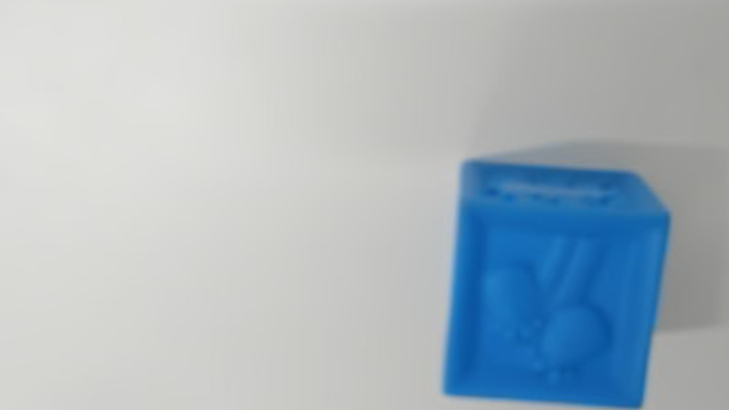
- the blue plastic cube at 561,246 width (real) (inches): 2.1
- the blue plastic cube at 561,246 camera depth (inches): 9.3
